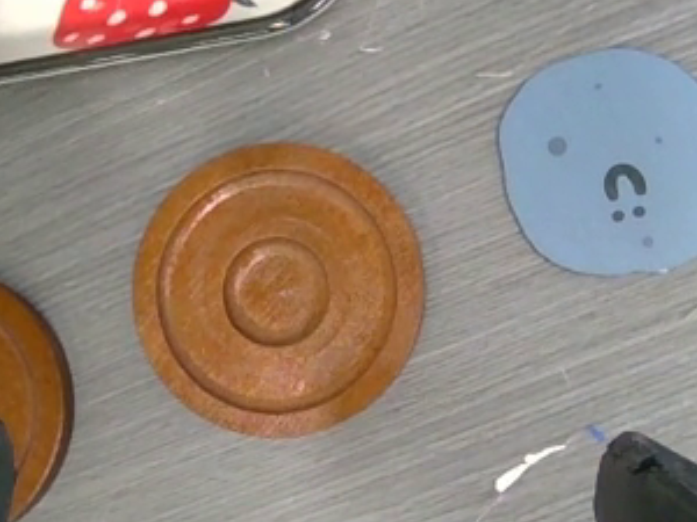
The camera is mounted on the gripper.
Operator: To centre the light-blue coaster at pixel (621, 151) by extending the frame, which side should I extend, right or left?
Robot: Right
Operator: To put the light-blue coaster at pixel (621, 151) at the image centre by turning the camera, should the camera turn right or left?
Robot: Right
